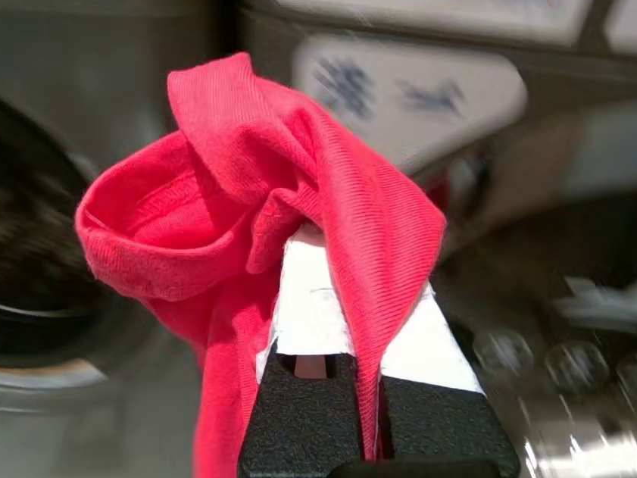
please estimate depth for point 179,411
No need to be exact. -> about 69 centimetres
Which has the lower depth value, point 172,461 or point 522,239? -> point 522,239
From this vantage point, how far off is point 192,13? No need to be exact. -> about 36 centimetres
From the camera, how far is point 511,195? No need to be exact. -> about 38 centimetres
